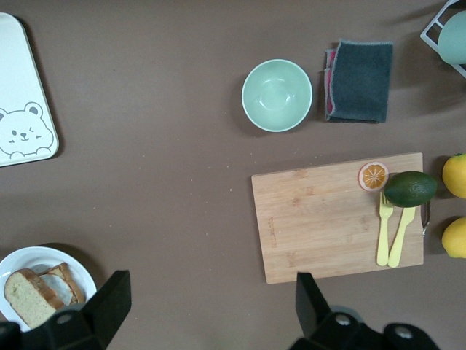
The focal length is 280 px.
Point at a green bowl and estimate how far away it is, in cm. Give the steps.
Position in the image: (277, 95)
Edges: (276, 59), (276, 131)
Apparent size = 131 - 59 = 72 px
Actual size ≈ 12.0 cm
Depth = focal length * actual size / apparent size = 280 * 12.0 / 72 = 46.7 cm
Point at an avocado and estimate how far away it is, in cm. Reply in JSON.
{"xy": [411, 188], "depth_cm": 48.3}
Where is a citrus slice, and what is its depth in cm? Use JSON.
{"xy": [373, 176], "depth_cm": 53.4}
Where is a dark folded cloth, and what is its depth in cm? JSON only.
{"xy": [358, 80], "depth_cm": 49.9}
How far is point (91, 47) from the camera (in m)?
0.519
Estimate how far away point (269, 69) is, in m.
0.483
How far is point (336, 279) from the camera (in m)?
0.600
